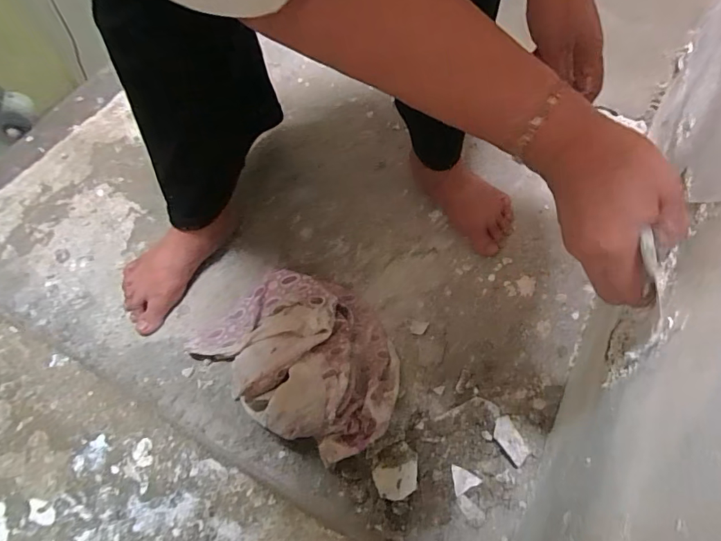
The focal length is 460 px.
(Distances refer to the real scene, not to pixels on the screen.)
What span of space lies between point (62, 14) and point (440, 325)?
139.9 centimetres

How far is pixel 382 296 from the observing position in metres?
0.663

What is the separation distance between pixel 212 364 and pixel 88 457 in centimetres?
28.3

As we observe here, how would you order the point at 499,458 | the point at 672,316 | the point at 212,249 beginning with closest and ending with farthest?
the point at 672,316, the point at 499,458, the point at 212,249

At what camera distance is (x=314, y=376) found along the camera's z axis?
53.2cm

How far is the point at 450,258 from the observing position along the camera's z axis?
68.0cm

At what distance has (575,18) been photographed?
0.346 m

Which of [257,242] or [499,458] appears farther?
[257,242]

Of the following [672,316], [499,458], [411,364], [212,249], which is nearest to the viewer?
[672,316]

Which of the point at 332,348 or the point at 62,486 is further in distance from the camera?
the point at 332,348

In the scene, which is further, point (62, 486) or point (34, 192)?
point (34, 192)

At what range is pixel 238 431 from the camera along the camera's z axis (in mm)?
567

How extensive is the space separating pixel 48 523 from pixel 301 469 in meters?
0.265

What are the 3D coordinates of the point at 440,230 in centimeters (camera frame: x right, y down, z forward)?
(12.7, -6.2, 70.6)

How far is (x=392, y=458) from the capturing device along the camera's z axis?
0.538m

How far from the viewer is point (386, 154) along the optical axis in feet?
2.600

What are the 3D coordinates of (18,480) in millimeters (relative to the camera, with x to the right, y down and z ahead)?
(-233, 146, 344)

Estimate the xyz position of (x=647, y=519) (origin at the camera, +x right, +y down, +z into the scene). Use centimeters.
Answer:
(13.5, 11.7, 20.0)

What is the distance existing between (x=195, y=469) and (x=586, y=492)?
270 mm

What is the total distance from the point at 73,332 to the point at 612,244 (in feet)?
2.228

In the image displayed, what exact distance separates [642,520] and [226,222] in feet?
2.162

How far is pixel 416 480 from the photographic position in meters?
0.516

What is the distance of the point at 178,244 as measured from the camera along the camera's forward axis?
0.690 metres
